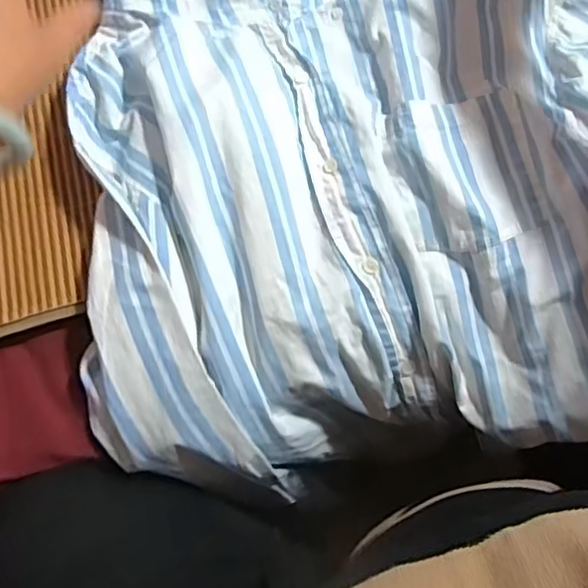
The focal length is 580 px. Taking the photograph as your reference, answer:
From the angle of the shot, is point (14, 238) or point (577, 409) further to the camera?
point (14, 238)

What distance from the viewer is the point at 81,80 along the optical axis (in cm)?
47.4

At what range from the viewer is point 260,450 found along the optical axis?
1.581 feet

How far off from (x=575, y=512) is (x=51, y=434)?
1.176 feet

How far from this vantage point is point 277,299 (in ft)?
1.424

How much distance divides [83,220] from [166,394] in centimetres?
16.0

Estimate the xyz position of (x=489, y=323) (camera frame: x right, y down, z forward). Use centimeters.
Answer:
(15.4, 2.1, 44.3)

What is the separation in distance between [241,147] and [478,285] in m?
0.210

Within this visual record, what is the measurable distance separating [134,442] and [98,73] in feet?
0.908

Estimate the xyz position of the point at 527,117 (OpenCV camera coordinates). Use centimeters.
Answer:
(19.0, -14.4, 43.0)

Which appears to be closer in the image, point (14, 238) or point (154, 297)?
point (154, 297)

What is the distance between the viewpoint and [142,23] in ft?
1.593

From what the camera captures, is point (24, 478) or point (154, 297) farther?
point (24, 478)

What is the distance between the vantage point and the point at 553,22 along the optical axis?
0.447 metres

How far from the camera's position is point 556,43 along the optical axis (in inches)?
17.57

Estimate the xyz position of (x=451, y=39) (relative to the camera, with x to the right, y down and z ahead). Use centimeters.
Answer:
(13.3, -21.7, 44.7)

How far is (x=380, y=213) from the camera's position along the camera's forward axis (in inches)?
16.95

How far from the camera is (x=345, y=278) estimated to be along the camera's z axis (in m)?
0.436

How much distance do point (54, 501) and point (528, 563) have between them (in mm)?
311

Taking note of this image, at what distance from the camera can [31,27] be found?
34.8cm

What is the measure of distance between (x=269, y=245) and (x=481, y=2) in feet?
0.909
